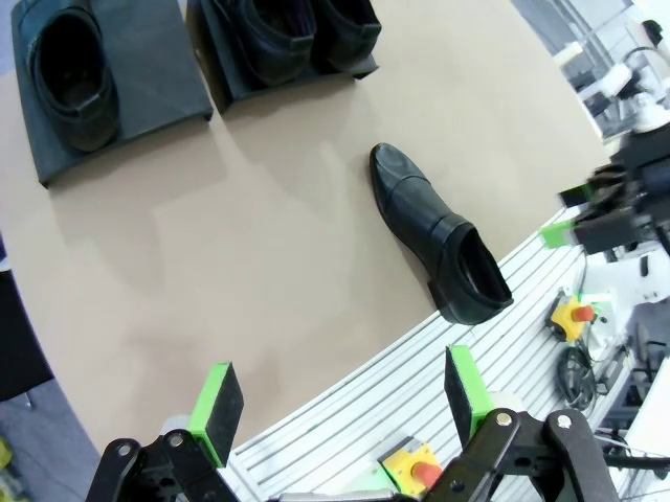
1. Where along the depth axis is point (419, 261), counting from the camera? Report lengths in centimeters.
approx. 51.6 centimetres
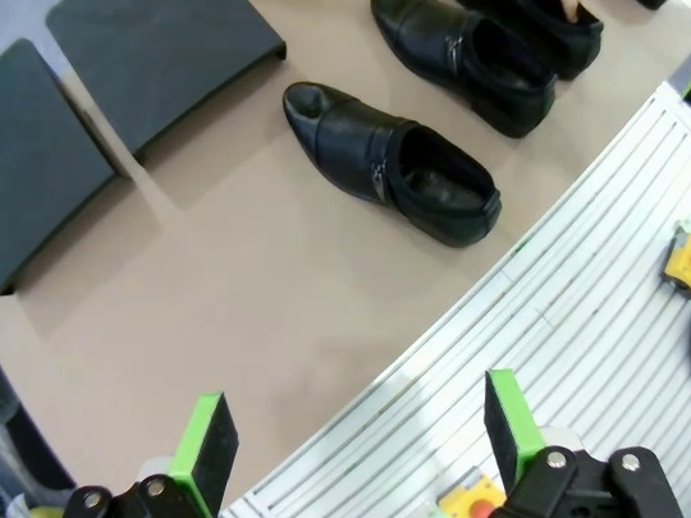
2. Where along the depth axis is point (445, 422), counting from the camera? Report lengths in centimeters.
approx. 59.8 centimetres
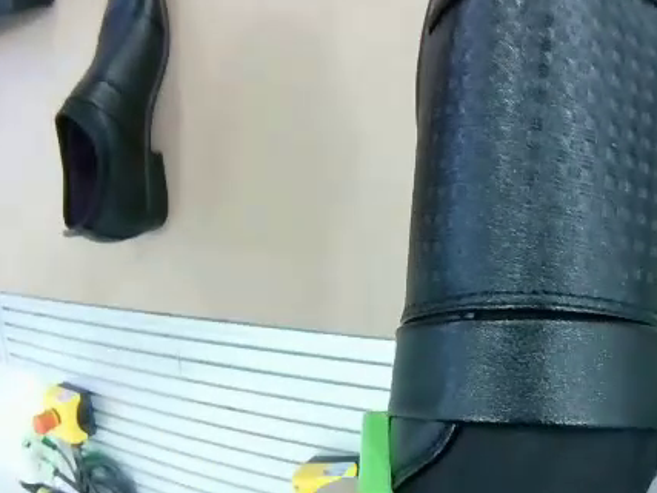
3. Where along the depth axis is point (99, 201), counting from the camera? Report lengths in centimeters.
approx. 45.2 centimetres
